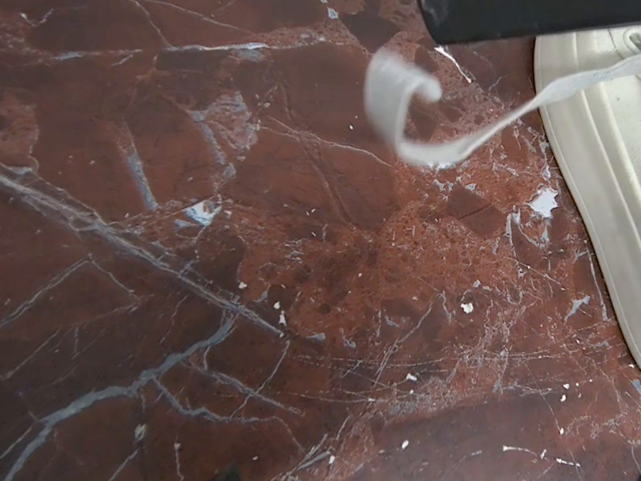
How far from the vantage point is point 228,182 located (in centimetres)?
20.6

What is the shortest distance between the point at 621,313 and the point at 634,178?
6.9 centimetres

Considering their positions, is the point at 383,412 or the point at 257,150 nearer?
the point at 383,412

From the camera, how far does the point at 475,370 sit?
0.636ft

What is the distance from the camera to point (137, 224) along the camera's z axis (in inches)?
7.72

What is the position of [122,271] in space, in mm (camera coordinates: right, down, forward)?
(-71, 11, 191)

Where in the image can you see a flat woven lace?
(433, 152)

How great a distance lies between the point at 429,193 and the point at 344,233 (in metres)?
0.049

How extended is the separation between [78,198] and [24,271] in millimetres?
29

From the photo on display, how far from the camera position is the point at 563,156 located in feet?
0.742

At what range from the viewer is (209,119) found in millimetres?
213

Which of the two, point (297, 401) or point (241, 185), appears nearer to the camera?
point (297, 401)

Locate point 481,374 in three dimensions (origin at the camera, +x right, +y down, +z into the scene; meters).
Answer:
(0.075, 0.060, 0.194)

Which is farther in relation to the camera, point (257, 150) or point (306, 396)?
point (257, 150)

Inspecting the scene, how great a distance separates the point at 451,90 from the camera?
237 mm

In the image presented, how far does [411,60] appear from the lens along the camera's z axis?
0.239 meters

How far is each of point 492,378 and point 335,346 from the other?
0.076 metres

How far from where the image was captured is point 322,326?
19.3 cm
